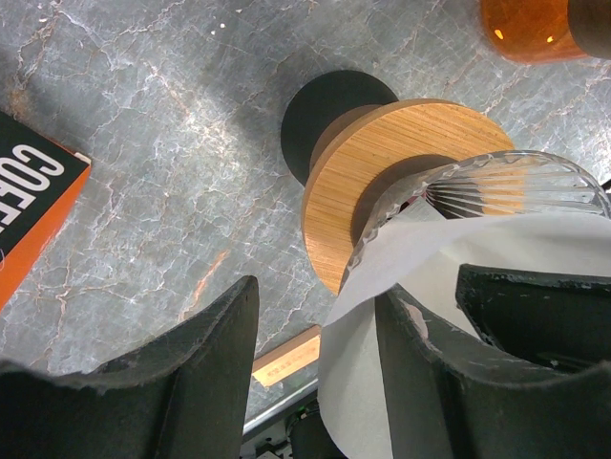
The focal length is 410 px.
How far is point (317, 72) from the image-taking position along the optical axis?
0.919ft

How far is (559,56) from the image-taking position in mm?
244

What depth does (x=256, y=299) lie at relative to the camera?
0.454 ft

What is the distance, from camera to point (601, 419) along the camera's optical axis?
33 mm

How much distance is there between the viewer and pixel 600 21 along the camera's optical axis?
19.1cm

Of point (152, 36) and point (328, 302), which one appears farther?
point (328, 302)

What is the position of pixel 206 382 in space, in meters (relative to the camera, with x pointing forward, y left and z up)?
(0.080, 0.019, -0.029)

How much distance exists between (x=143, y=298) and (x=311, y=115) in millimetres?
202

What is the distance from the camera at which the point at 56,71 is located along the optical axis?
0.258 meters

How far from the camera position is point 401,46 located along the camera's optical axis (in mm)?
280

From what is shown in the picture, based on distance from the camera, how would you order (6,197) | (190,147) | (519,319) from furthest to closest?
(190,147) → (6,197) → (519,319)

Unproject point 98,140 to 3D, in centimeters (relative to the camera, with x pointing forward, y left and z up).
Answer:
(28.0, 13.8, 6.0)

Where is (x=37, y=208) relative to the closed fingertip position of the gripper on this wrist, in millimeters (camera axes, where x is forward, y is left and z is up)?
(71, 144, 30)

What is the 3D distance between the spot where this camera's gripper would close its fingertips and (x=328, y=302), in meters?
0.231

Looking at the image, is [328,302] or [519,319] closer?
[519,319]

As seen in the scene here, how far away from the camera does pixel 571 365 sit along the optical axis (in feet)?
0.338

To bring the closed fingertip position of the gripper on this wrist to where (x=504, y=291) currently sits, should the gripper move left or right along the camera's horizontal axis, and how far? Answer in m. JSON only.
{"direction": "right", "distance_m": 0.056}

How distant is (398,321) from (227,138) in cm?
22.4

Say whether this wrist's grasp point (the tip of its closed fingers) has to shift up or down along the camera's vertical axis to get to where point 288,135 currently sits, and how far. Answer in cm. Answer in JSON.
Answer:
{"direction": "up", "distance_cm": 8.4}

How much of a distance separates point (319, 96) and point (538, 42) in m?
0.138

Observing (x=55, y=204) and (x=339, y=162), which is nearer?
(x=339, y=162)

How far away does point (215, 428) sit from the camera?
3.40 inches

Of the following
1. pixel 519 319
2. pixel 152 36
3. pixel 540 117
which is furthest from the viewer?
pixel 540 117

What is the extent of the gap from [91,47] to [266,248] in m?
0.181

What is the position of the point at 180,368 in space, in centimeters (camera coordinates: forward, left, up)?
(7.0, 2.1, -2.4)

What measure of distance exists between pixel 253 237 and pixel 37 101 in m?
0.168

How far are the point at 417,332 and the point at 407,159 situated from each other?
0.090 m
